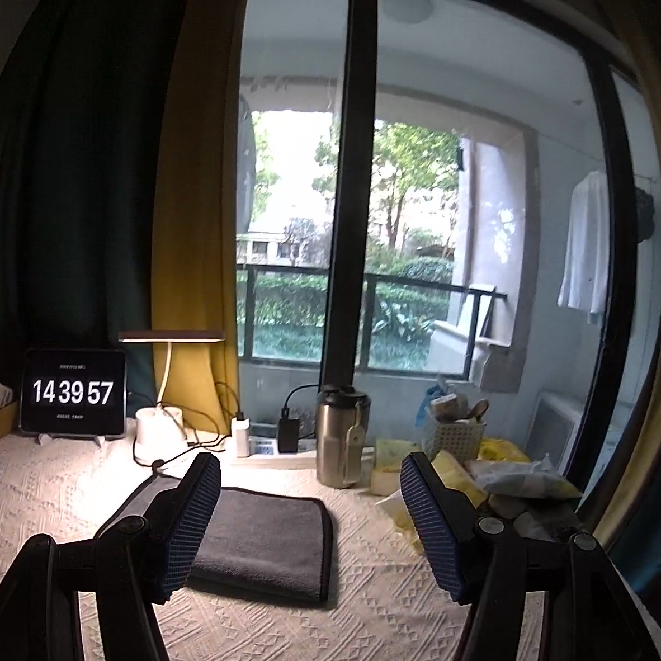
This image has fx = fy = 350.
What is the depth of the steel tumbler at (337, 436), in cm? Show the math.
Real span ≈ 8.1 cm
Edges: (316, 435), (365, 439)
Span in the image = sqrt((365 - 316)^2 + (439 - 435)^2) = 49 px
Depth = focal length * real span / span in the image = 350 * 8.1 / 49 = 57.9 cm
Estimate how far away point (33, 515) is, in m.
0.349
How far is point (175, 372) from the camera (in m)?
0.620
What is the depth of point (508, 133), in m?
1.492
